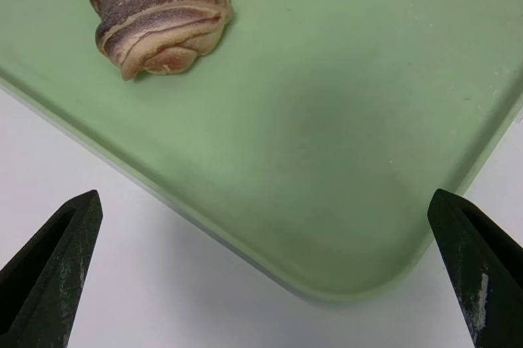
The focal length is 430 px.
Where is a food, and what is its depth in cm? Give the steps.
Position in the image: (165, 18)
Endpoints: (96, 30), (222, 30)
Apparent size = 222 - 96 = 126 px
Physical size: about 5.9 cm
Distance from the camera = focal length * physical size / apparent size = 430 * 5.9 / 126 = 20.1 cm
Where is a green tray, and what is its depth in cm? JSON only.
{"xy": [345, 109], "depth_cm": 19.8}
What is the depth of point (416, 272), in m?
0.178
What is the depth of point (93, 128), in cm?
22.9
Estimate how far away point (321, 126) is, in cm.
19.9
